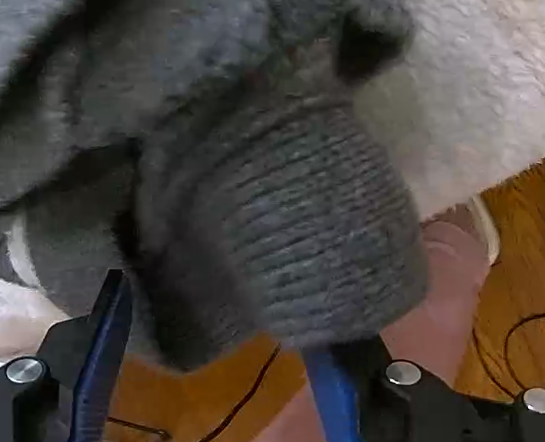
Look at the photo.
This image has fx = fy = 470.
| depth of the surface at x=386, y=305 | 0.088 meters |
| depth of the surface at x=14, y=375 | 0.080 meters |
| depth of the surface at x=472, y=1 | 0.101 meters |
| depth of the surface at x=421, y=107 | 0.124 meters |
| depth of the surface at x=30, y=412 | 0.077 meters |
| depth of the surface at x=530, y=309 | 0.573 meters |
